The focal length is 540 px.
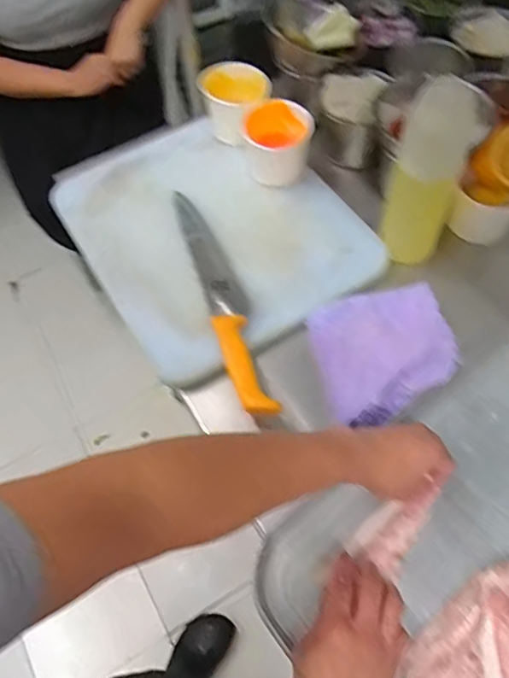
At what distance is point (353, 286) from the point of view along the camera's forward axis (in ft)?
2.261

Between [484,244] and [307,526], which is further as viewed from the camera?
[484,244]

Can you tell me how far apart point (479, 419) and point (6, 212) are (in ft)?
5.516

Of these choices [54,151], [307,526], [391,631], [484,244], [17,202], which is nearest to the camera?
[391,631]

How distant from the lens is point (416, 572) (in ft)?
1.739

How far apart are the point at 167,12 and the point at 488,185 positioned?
0.824m

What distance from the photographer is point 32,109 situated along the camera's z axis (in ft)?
4.290

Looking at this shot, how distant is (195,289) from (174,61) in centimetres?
75.0

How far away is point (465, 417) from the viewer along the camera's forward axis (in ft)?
2.012

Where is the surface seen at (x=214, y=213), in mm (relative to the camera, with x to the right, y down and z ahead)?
(-54, -173, 744)

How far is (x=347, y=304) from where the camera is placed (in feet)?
2.222

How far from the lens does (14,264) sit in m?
1.803

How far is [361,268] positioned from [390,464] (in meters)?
0.289

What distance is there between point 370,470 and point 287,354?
20.2cm

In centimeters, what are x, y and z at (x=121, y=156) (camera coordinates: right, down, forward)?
(-20.1, -27.6, 82.1)

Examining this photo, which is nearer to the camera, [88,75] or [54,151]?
[88,75]

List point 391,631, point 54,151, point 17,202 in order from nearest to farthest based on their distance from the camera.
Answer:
point 391,631 → point 54,151 → point 17,202

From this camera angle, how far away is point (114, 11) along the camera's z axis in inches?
47.22

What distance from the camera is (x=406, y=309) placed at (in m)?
0.679

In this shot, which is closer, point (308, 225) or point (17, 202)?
point (308, 225)

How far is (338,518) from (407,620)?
0.363ft

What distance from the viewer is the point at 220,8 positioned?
159.1cm

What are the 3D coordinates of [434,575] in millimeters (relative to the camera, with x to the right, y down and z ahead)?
(175, 230, 528)
